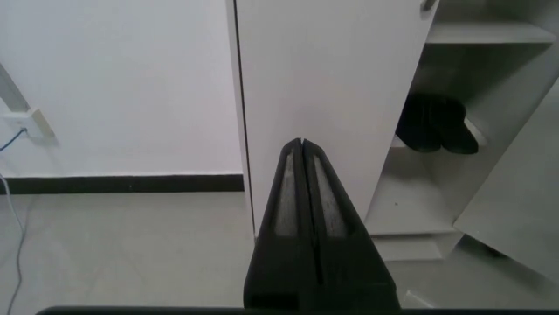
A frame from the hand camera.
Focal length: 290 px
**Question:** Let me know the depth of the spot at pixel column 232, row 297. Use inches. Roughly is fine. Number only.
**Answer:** 29

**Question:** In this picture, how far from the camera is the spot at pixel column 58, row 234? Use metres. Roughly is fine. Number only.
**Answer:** 0.87

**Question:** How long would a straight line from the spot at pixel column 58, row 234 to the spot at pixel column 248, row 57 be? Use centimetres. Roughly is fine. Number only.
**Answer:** 86

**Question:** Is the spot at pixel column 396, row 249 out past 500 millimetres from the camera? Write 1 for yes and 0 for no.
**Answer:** 1

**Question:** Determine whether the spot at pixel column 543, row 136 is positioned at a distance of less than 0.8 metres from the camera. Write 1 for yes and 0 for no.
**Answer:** 1

